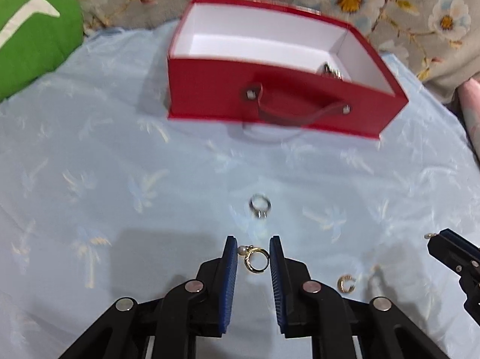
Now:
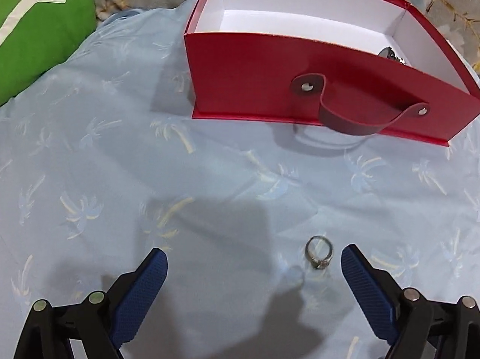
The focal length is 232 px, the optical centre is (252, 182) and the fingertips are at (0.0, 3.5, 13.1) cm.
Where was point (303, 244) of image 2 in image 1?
[248, 200]
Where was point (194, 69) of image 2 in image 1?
[172, 83]
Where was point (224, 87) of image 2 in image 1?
[192, 96]
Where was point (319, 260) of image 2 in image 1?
[260, 211]
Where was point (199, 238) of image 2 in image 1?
[173, 197]
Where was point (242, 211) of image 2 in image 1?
[203, 179]
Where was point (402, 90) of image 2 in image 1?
[327, 94]
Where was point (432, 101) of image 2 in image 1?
[353, 102]
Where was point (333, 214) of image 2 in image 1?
[271, 182]
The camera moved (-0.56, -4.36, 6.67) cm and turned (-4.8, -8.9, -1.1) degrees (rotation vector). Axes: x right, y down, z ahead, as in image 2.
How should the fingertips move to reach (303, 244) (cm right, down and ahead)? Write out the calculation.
Same point in image 1: (248, 200)
Lens distortion: small
Corrected for the turn = (248, 200) rotated by (4.8, 8.9, 1.1) degrees = (284, 181)
Parallax in y = 181 - 244 = -63 px
Pixels from centre = 181 - 182 = -1 px
Depth = (focal length * move down - pixels from centre * move ahead) / parallax = (232 * (-4.36) - (-1) * 6.67) / (-63) = (-1011.52 - (-6.67)) / (-63) = -1004.85 / (-63) = 16.0 cm
Right of the camera: about 3.7 cm
Down from the camera: about 4.4 cm
From the fingertips = (right, down, depth) - fingertips = (3.7, 4.4, 16.0) - (0.0, 3.5, 13.1) = (3.7, 0.9, 2.9) cm
Between the fingers? no
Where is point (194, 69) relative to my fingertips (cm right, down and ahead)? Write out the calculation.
Same point in image 1: (172, 83)
Lens distortion: too large to triangulate
Depth by eye: about 16.1 cm
Right of the camera: about -4.5 cm
Down from the camera: about -8.8 cm
From the fingertips = (right, down, depth) - fingertips = (-4.5, -8.8, 16.1) - (0.0, 3.5, 13.1) = (-4.5, -12.3, 3.0) cm
Between the fingers? no
